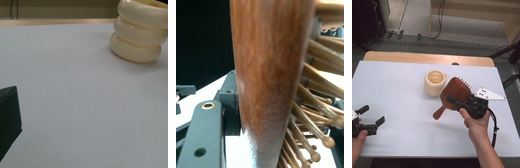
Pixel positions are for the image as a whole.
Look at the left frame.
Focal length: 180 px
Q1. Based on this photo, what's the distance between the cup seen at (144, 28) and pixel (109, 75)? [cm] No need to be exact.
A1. 10cm

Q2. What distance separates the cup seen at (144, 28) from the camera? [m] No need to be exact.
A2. 0.31m

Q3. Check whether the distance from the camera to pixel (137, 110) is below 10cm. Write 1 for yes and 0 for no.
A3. 0

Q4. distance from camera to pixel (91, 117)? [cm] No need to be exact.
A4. 21cm

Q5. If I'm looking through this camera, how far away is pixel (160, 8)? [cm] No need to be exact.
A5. 29cm

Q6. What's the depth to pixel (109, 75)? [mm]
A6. 291mm

